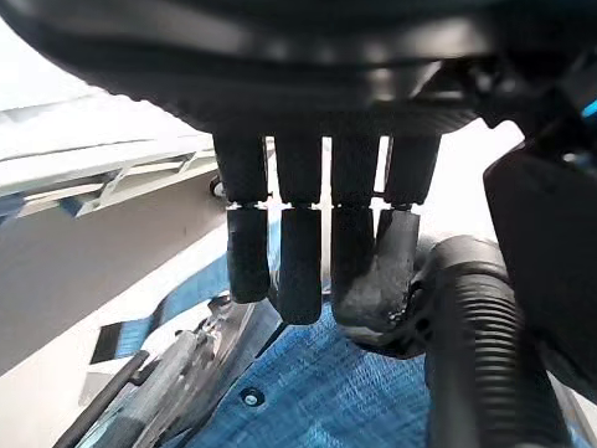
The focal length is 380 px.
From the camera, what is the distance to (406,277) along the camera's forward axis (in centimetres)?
11.1

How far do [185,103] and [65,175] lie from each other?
11.02 inches

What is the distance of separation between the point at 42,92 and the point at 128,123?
0.271ft

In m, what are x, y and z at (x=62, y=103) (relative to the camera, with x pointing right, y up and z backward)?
(-0.168, 0.085, -0.299)

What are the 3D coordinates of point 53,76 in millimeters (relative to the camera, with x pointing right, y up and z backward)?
(-165, 99, -286)

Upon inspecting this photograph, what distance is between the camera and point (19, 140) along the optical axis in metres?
0.278

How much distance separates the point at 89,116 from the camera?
1.053 ft

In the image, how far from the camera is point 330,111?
70 millimetres

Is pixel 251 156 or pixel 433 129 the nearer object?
pixel 433 129

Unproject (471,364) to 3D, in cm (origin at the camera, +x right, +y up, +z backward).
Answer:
(3.4, -2.7, -6.8)

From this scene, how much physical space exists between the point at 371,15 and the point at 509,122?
0.100ft

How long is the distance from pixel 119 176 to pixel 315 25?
38.7 cm

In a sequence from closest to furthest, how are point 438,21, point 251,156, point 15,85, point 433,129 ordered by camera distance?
point 438,21 → point 433,129 → point 251,156 → point 15,85

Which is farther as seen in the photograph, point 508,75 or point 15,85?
point 15,85

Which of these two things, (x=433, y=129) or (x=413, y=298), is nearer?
(x=433, y=129)

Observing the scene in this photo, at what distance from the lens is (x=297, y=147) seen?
0.341ft

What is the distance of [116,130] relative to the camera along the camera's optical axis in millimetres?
348

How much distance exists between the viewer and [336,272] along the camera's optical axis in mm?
116

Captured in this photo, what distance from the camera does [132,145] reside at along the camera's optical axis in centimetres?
36.6

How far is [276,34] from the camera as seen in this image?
54 mm

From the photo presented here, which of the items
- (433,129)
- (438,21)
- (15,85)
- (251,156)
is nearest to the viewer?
(438,21)

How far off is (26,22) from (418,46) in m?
0.052
